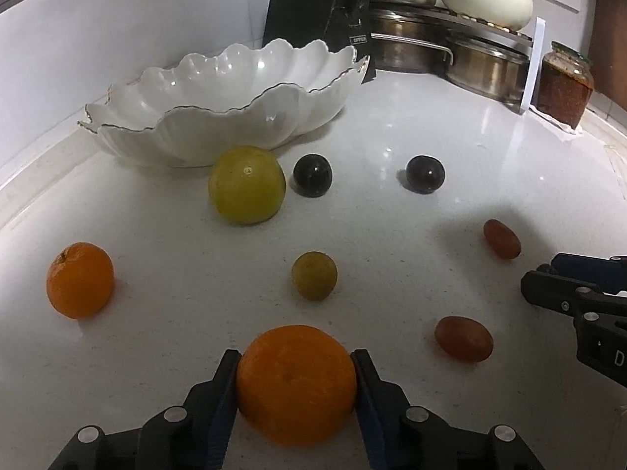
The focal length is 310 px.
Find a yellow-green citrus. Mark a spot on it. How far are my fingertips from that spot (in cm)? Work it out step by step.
Where the fingertips would meet: at (295, 358), depth ≈ 13.1 cm
Yellow-green citrus: at (247, 185), depth ≈ 16.4 cm
Forward = object depth − fingertip depth = 16.4 − 13.1 = 3.3 cm
Right of the fingertips ≈ -2.7 cm
Down from the fingertips ≈ -8.8 cm
Distance = √(forward² + right² + down²) = √(3.3² + (-2.7)² + (-8.8)²) = 9.8 cm
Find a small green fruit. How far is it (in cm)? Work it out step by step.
Pixel: (314, 275)
Edge pixels: (314, 251), (314, 302)
Size in the image = 302 − 251 = 51 px
True size ≈ 2.4 cm
Depth = focal length × true size / size in the image = 310 × 2.4 / 51 = 14.6 cm
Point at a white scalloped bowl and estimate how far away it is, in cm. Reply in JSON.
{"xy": [225, 97], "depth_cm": 32.3}
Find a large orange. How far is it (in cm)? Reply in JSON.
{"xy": [297, 384], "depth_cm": 9.1}
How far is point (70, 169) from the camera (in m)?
0.285
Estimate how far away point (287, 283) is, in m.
0.159
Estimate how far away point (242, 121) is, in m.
0.173
